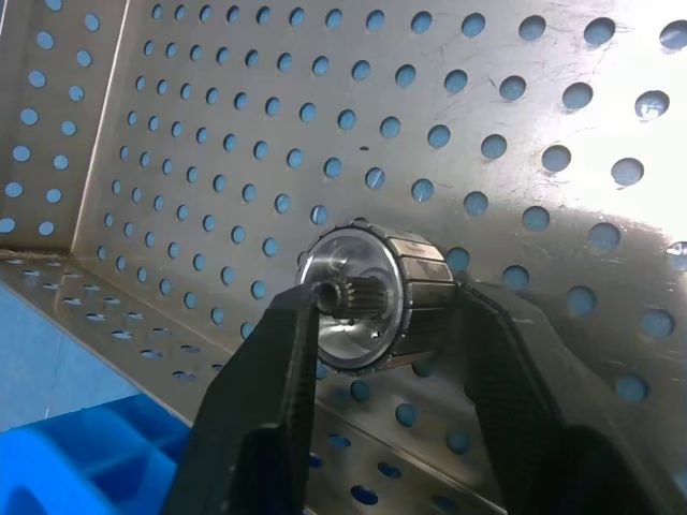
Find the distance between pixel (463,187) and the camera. Its depth is about 0.110 m.
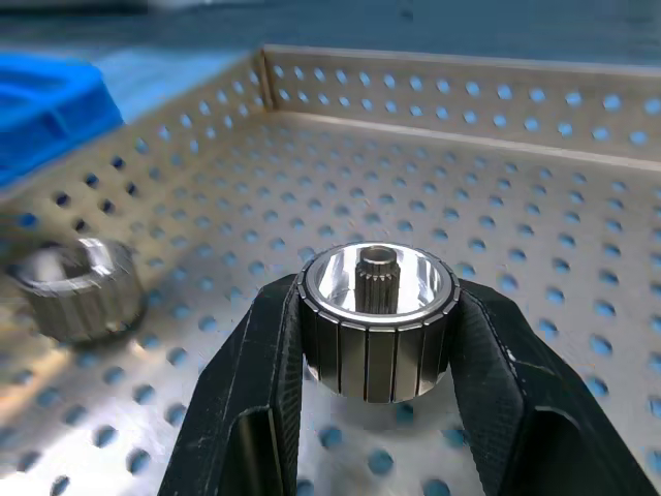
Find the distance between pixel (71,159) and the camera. Its depth is about 0.165 m.
